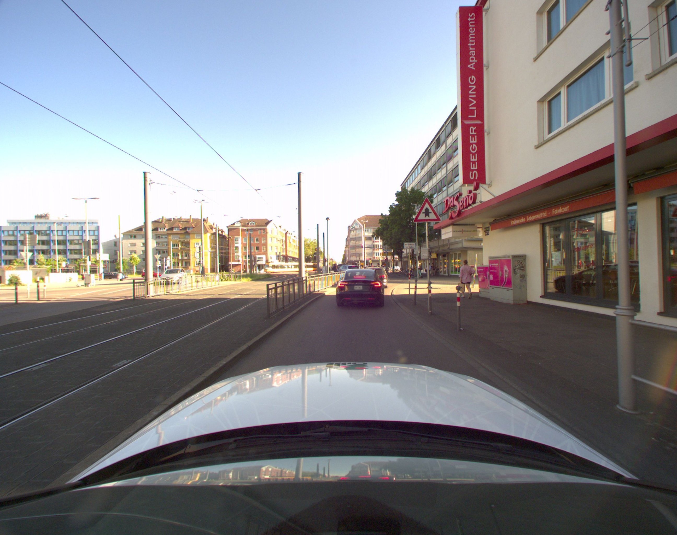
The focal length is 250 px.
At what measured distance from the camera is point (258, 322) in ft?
21.6

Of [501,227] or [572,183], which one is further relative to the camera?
[501,227]

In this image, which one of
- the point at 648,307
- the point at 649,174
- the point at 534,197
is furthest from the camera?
the point at 534,197

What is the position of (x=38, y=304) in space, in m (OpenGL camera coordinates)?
(-14.59, -1.81, -12.13)

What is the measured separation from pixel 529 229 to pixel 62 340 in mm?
12961

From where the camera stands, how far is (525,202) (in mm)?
7858

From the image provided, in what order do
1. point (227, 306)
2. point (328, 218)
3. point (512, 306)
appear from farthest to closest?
point (328, 218) → point (227, 306) → point (512, 306)

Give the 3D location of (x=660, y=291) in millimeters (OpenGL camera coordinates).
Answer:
(6554, -518, -5233)

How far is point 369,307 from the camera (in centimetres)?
942

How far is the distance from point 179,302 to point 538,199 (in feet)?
45.9

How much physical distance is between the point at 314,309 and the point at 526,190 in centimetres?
714

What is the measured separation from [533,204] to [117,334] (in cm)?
1188

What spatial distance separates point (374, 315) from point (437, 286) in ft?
37.8

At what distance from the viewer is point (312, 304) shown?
1008 cm

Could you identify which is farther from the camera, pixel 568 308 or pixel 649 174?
pixel 568 308

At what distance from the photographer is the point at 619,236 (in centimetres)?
264

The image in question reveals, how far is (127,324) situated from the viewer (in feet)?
21.9

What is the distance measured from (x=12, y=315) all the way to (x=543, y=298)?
18.3 m

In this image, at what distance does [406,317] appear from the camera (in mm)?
7505

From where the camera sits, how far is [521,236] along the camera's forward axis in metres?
9.07

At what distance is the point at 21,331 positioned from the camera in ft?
20.7

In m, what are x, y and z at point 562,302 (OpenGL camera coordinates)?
(6.47, -1.07, -7.48)

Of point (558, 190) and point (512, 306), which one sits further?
point (512, 306)
